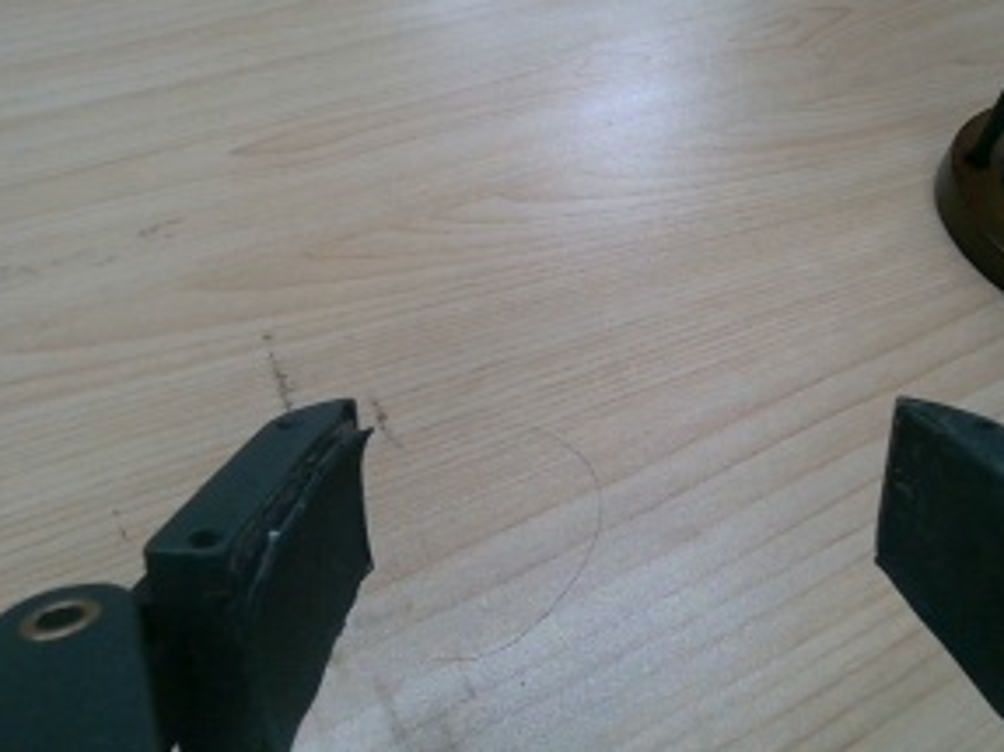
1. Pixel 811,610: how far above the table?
Approx. 0.0 in
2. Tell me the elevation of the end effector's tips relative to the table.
Approx. 2.5 in
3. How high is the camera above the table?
Approx. 6.3 in
